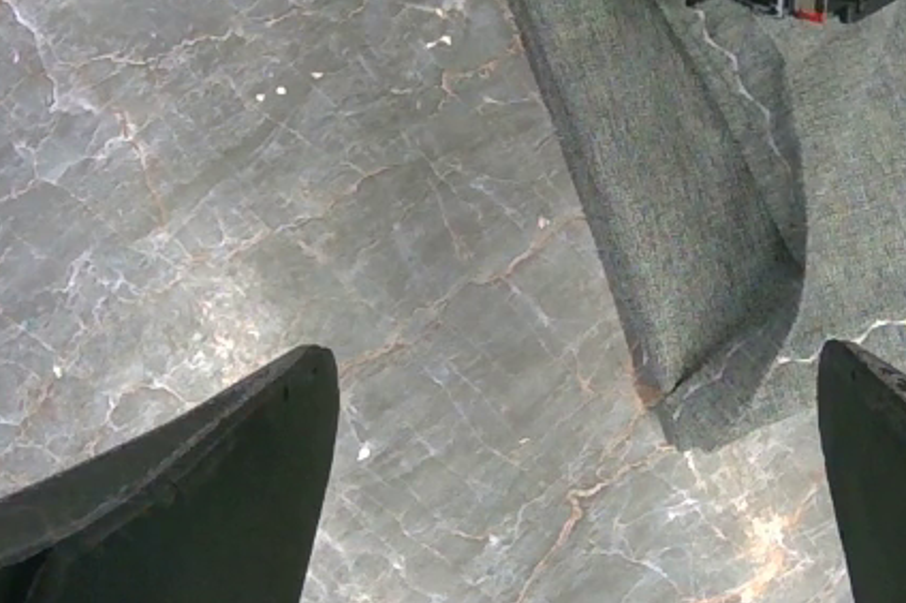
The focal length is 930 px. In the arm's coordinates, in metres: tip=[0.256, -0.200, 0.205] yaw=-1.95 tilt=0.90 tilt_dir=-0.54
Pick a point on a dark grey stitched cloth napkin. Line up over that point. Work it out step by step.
Dark grey stitched cloth napkin: at (868, 182)
Going straight down, the gripper lands at: (475, 303)
Gap right in the picture ≈ 0.155 m
Gap up in the picture ≈ 0.046 m
Picture right, in the arm's axes = (cos(yaw), sin(yaw)) = (cos(-1.95), sin(-1.95)) = (-0.370, -0.929)
Picture up, in the arm's axes = (-sin(yaw), cos(yaw)) = (0.929, -0.370)
Move = gap right · picture right + gap up · picture up = 0.155 · (-0.370, -0.929) + 0.046 · (0.929, -0.370) = (-0.015, -0.161) m
Goal = tip + move = (0.256, -0.200) + (-0.015, -0.161) = (0.241, -0.361) m
Length of the move = √((-0.015)² + (-0.161)²) = 0.162 m
Lined up already (within 0.02 m)? 0.162 ≥ 0.02, so no
